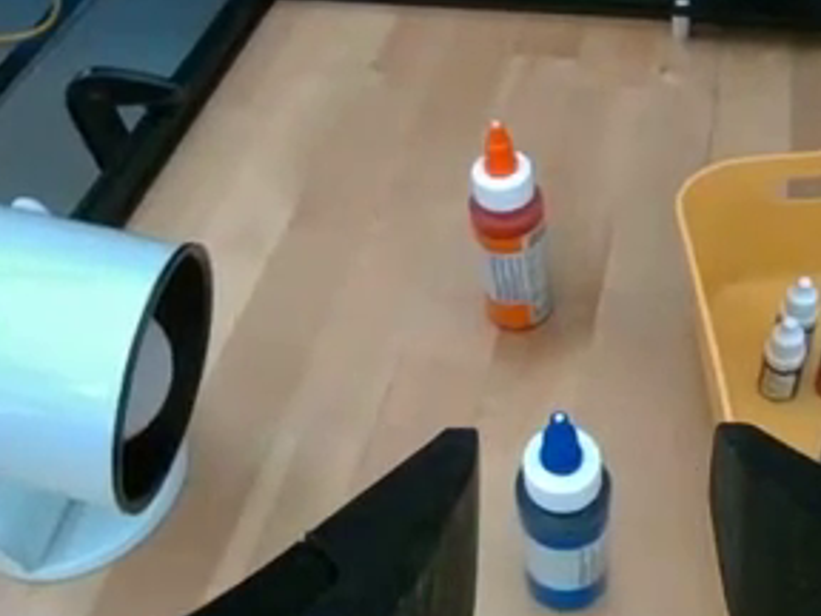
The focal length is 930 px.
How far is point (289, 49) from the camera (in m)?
0.660
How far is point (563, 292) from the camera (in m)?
0.494
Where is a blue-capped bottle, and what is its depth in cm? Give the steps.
Pixel: (565, 486)
Edge pixels: (520, 510), (608, 510)
Apparent size = 608 − 520 = 88 px
Actual size ≈ 3.1 cm
Depth = focal length × actual size ÷ apparent size = 930 × 3.1 ÷ 88 = 32.8 cm
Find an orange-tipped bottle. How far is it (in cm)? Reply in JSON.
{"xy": [503, 183], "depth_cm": 41.2}
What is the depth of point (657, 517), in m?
0.406
